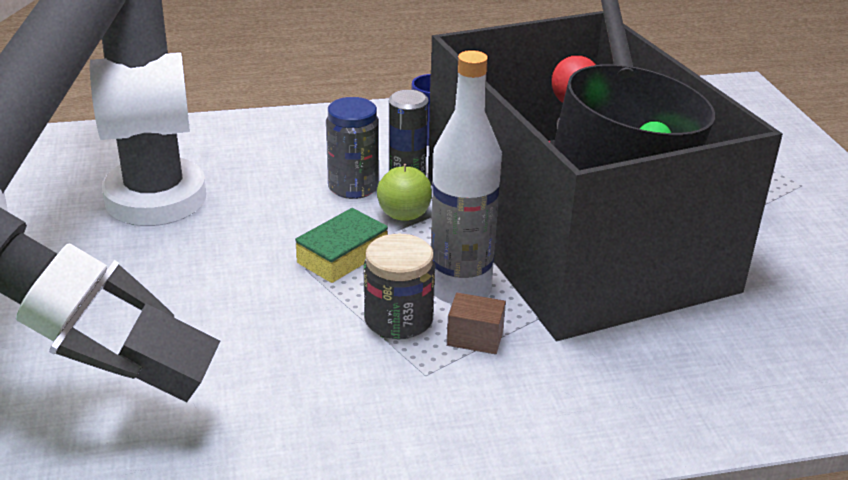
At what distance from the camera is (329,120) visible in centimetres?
135.9

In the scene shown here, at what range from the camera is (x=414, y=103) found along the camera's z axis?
1.359m

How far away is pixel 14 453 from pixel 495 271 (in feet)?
1.920

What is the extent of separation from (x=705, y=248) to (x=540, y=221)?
7.90 inches

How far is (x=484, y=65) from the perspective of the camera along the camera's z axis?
107.5cm

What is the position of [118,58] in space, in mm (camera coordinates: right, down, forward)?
(-378, -224, 1267)

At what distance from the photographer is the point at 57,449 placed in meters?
1.012

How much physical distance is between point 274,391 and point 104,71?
468 millimetres

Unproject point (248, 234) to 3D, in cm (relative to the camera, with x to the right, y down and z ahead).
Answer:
(-22.8, -0.7, 133.3)

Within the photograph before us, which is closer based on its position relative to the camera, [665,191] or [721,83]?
[665,191]

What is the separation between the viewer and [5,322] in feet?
3.849

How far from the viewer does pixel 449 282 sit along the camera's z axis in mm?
1202

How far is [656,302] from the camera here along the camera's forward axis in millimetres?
1199

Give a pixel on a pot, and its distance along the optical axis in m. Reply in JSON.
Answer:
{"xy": [627, 106], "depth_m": 1.260}

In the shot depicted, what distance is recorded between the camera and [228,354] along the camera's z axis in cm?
113.6

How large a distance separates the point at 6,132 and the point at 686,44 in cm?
341.2

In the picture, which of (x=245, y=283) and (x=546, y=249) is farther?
(x=245, y=283)

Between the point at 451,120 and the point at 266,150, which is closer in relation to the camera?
the point at 451,120
